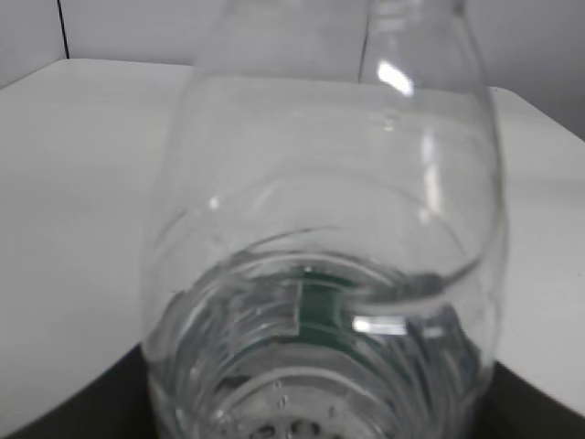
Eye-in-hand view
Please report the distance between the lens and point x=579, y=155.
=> 43.0cm
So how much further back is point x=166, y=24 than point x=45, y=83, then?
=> 8.6cm
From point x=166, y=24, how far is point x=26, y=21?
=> 16.0cm
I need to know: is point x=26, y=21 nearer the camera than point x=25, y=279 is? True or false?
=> False
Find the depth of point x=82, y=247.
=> 26.5cm
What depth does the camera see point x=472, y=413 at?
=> 7.9cm
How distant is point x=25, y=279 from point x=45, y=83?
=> 34.8cm
